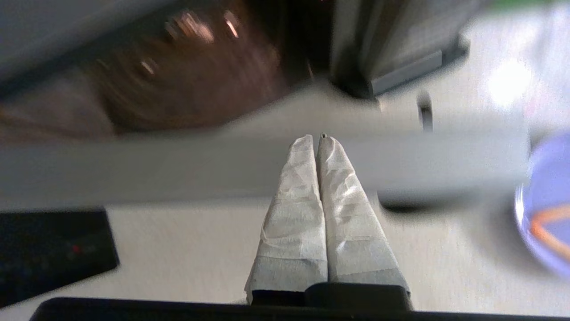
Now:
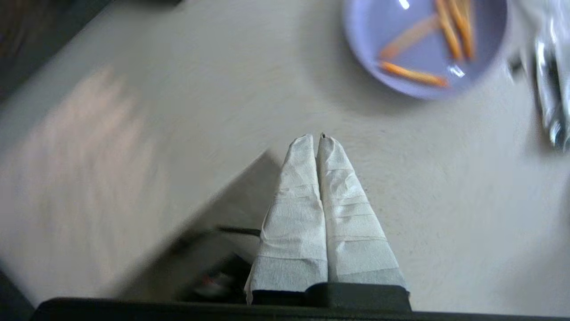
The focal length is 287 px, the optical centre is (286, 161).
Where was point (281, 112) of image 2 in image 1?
[422, 226]
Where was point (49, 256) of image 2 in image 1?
[183, 259]
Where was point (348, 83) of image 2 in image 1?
[494, 226]
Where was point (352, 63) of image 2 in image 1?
[504, 210]
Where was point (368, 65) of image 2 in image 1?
[521, 219]
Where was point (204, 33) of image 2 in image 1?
[382, 134]
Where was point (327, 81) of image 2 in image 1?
[474, 216]
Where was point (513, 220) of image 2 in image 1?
out of view
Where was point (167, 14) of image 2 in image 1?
[357, 107]
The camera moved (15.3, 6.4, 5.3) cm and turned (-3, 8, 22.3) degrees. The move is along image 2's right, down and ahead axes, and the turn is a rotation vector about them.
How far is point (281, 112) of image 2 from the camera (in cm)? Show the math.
Match in image 1: (422, 226)
Lens distortion: small
Corrected for the turn = (422, 226) rotated by (3, -8, -22.3) degrees = (386, 162)
Shift in x = 386 - 281 = 105 px
Pixels from centre = 386 - 286 = 100 px
Depth = (focal length * move right - pixels from centre * move ahead) / shift = (287 * 15.3 - 100 * 5.3) / 105 = (4391.1 - 530) / 105 = 3861.1 / 105 = 36.8 cm
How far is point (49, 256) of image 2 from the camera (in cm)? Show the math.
Match in image 1: (183, 259)
Lens distortion: small
Corrected for the turn = (183, 259) rotated by (3, -8, -22.3) degrees = (184, 288)
Shift in x = 184 - 49 = 135 px
Pixels from centre = 184 - 286 = -102 px
Depth = (focal length * move right - pixels from centre * move ahead) / shift = (287 * 15.3 - (-102) * 5.3) / 135 = (4391.1 - (-540.6)) / 135 = 4931.7 / 135 = 36.5 cm
